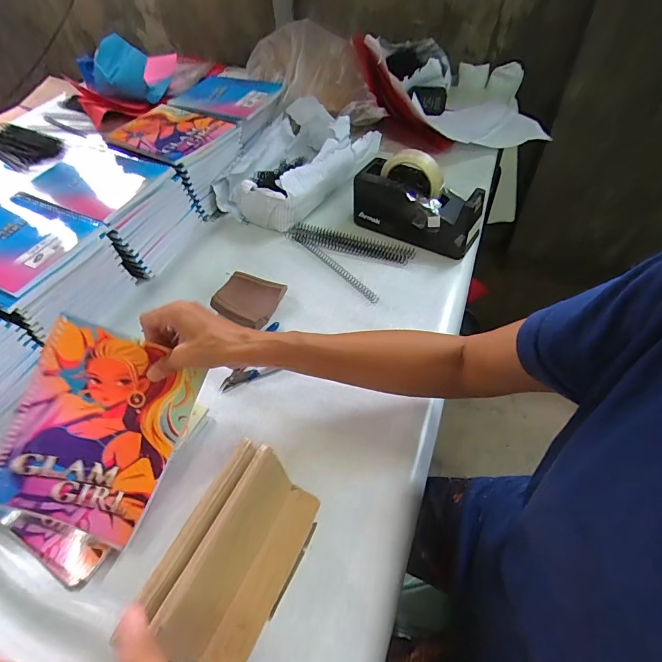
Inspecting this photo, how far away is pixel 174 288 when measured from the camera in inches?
25.69

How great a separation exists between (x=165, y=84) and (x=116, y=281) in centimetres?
85.2

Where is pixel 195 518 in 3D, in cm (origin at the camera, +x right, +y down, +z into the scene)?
(-10.5, 14.5, 29.3)

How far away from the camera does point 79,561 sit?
0.36m

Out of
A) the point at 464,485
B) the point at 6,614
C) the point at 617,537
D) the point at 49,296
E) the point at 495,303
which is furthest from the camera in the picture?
the point at 495,303

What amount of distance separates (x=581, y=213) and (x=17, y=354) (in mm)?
1546

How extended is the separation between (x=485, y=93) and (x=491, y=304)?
0.75 meters

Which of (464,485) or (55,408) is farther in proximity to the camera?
(464,485)

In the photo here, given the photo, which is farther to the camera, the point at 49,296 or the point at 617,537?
the point at 49,296

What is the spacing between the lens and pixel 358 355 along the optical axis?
0.38 meters

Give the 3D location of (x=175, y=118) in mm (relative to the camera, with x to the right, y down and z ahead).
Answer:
(-299, -408, 740)

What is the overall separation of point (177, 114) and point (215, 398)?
1.947 feet

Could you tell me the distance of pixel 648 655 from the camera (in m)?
0.18

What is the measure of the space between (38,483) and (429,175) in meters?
0.62

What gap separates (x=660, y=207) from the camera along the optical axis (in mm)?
1236

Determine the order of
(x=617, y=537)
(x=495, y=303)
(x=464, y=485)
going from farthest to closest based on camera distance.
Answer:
1. (x=495, y=303)
2. (x=464, y=485)
3. (x=617, y=537)

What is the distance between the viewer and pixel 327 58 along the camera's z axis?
81.8 centimetres

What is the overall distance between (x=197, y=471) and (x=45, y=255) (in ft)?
1.16

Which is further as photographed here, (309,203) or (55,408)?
(309,203)

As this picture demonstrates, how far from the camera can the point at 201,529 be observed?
0.29 meters

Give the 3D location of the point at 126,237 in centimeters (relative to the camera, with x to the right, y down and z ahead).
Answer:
(-31.1, -14.2, 58.2)

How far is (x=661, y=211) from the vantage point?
1.24 m

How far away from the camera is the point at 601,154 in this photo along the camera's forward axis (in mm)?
1132
